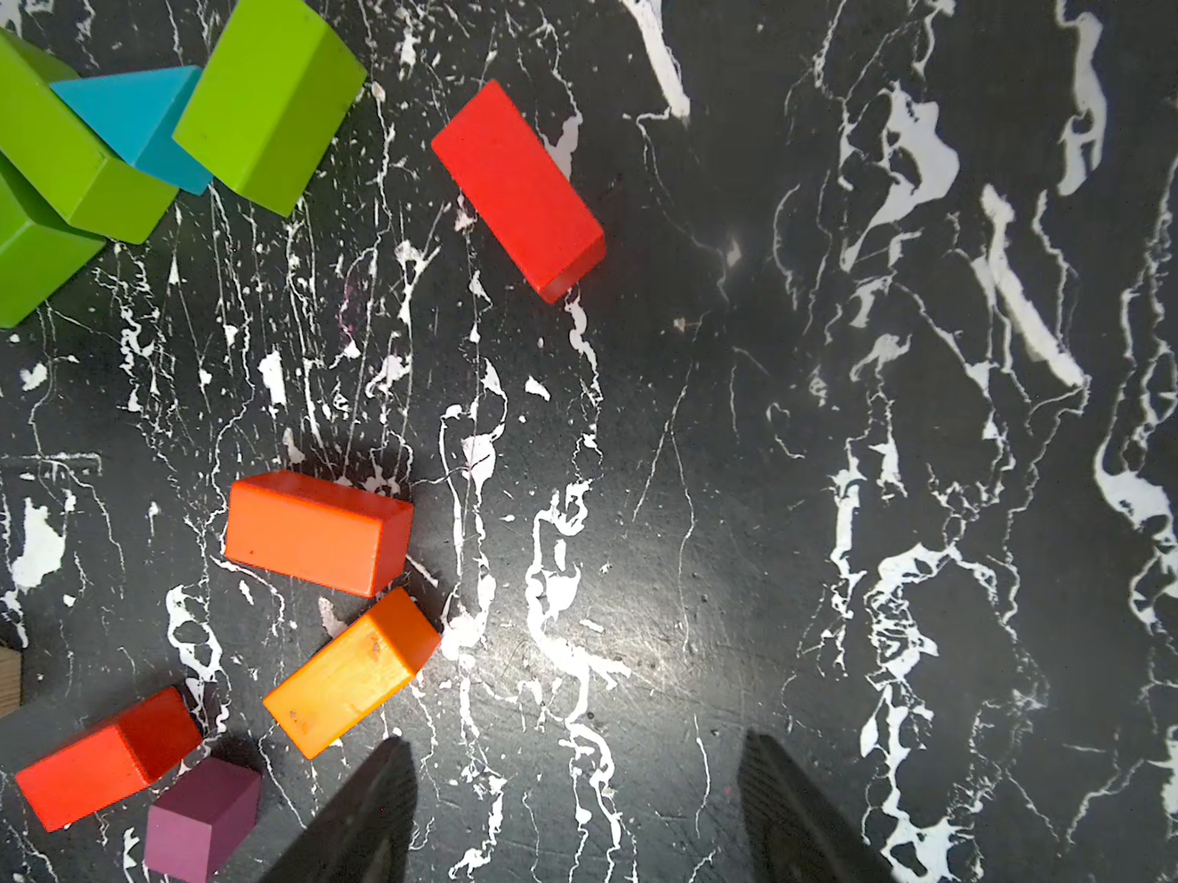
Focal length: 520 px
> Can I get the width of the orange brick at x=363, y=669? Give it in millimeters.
Roughly 30 mm.
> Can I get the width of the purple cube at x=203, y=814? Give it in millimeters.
Roughly 41 mm.
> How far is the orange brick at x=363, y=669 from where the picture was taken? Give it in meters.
Roughly 0.198 m.
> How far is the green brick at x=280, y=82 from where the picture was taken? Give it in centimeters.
Roughly 17.2 cm.
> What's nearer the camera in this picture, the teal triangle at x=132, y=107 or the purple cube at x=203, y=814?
The teal triangle.
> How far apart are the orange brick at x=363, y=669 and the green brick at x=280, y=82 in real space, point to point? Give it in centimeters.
Roughly 19.4 cm.
